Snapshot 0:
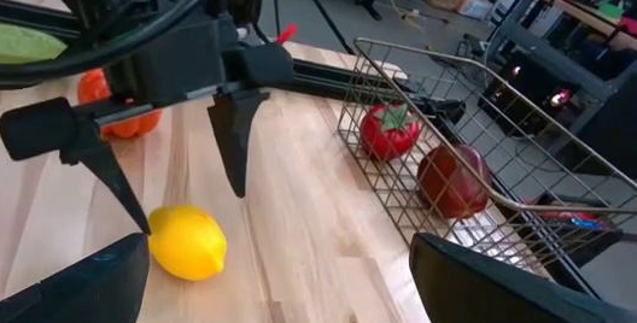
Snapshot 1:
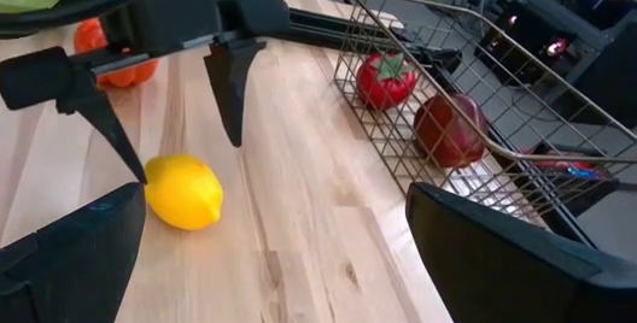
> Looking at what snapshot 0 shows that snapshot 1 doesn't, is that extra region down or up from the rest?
up
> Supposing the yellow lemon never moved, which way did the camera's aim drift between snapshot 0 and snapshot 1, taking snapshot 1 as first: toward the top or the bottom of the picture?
the top
